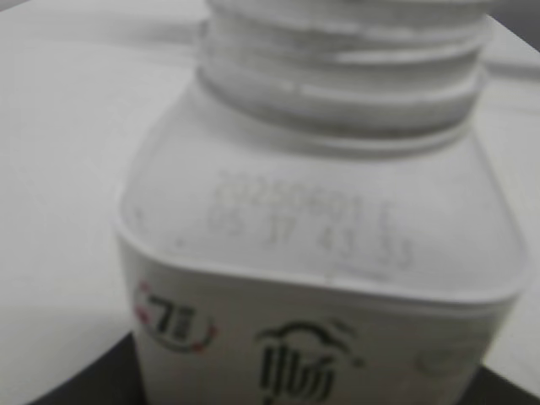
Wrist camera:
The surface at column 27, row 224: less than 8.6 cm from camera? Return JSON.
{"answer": false}

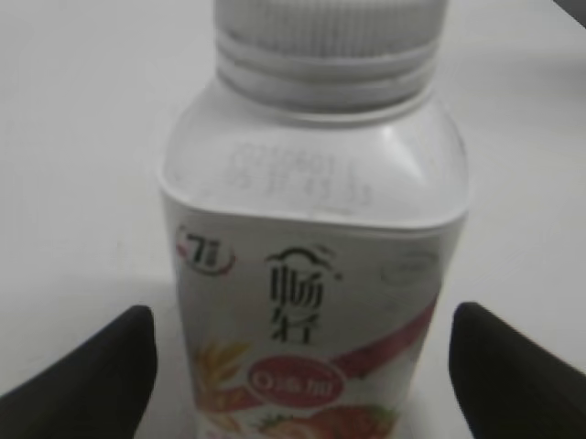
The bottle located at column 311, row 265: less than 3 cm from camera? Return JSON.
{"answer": false}

